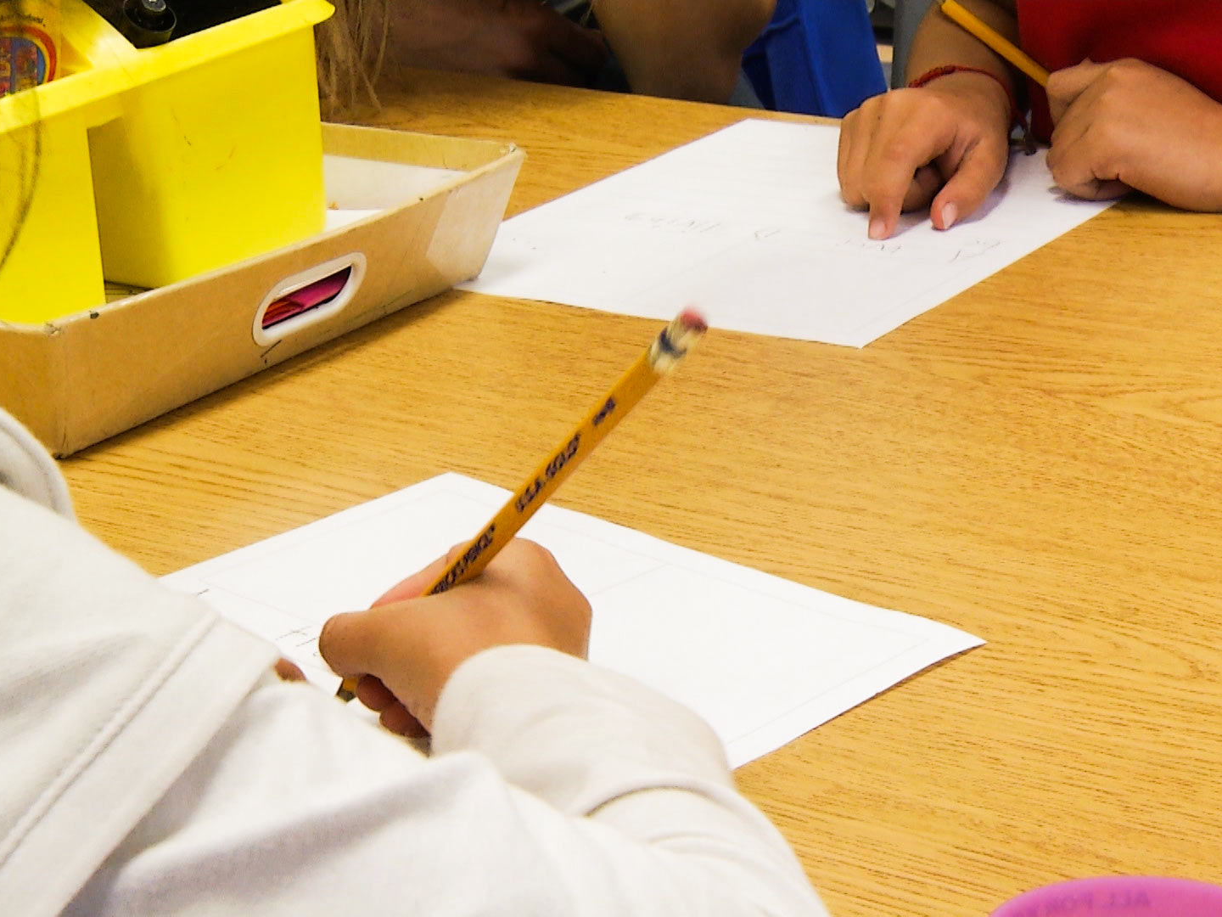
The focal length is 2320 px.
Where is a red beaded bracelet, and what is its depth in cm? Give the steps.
Position in the image: (968, 69)
Edges: (929, 70), (1017, 102)
Size in pixels = sqrt((1017 - 929)**2 + (102 - 70)**2) = 94 px
Physical size ~ 5.0 cm
Distance = focal length * physical size / size in pixels = 2320 * 5.0 / 94 = 123.4 cm
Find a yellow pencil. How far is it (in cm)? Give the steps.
Position in the image: (569, 456)
Edges: (341, 697), (699, 315)
Size in pixels = sqrt((699 - 341)**2 + (697 - 315)**2) = 524 px
Physical size ~ 13.8 cm
Distance = focal length * physical size / size in pixels = 2320 * 13.8 / 524 = 61.1 cm
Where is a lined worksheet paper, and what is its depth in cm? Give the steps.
Position in the image: (628, 586)
Edges: (165, 580), (973, 645)
Size in pixels = sqrt((973 - 165)**2 + (645 - 580)**2) = 811 px
Physical size ~ 24.6 cm
Distance = focal length * physical size / size in pixels = 2320 * 24.6 / 811 = 70.4 cm
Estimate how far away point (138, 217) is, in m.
0.887
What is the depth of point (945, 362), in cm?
88.1
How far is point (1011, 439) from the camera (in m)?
0.808
